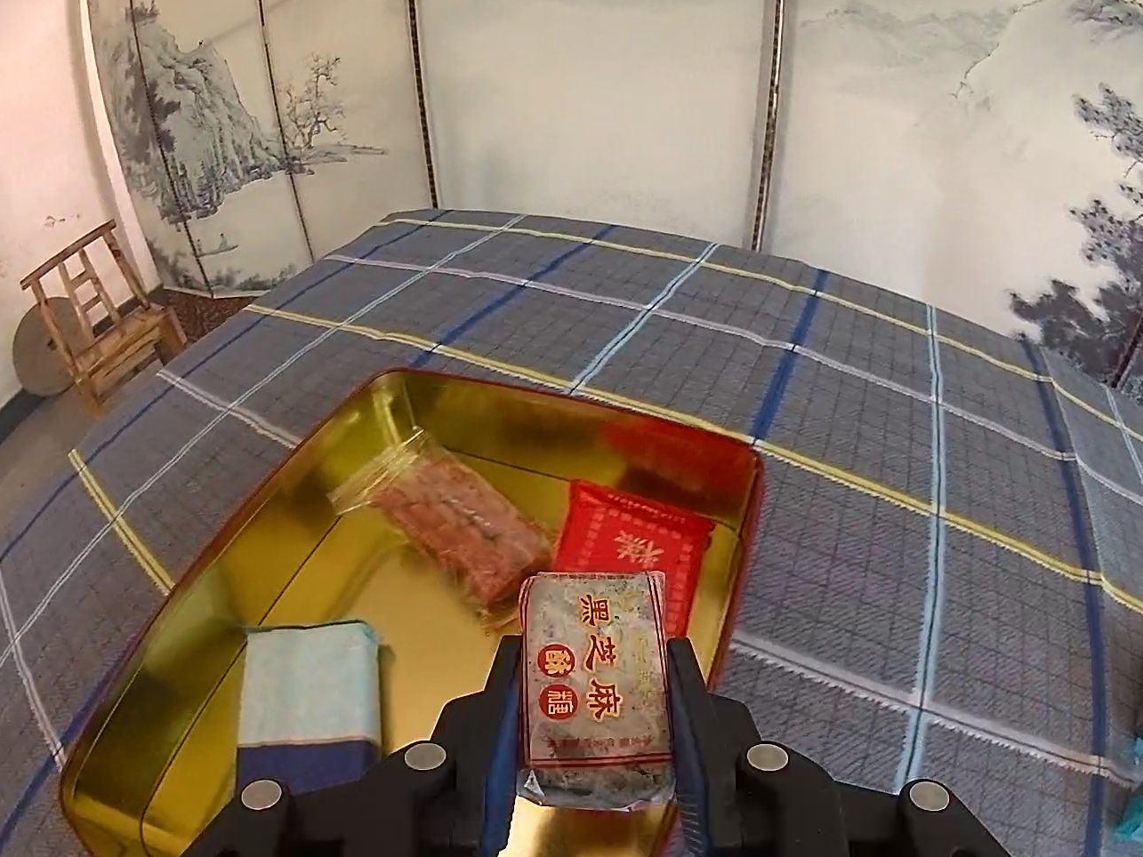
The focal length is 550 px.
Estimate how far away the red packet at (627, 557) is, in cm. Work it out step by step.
True size ≈ 5.4 cm
Edges: (559, 538), (699, 578)
Size in the image = sqrt((699 - 559)^2 + (578 - 538)^2) = 146 px
Distance from the camera = focal length * true size / size in the image = 550 * 5.4 / 146 = 20.3 cm
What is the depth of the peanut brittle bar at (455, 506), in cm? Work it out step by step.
True size ≈ 4.1 cm
Edges: (419, 552), (480, 475)
Size in the image = sqrt((480 - 419)^2 + (552 - 475)^2) = 98 px
Distance from the camera = focal length * true size / size in the image = 550 * 4.1 / 98 = 23.0 cm
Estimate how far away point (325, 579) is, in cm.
21.8
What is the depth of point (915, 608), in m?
0.204
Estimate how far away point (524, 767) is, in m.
0.099
